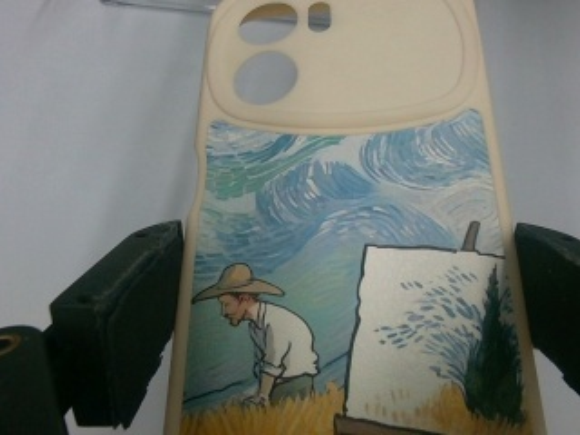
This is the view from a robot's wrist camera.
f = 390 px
Query: If you stretched a string from the spot at (508,303) straight to the spot at (131,290), how long would it be, in mm? Roughly is fine.
Result: 71
Query: So how far is the spot at (200,379) from the spot at (285,377), in mm? Roughly is fine.
Result: 16
Query: Find the case and give the pixel.
Result: (348,272)
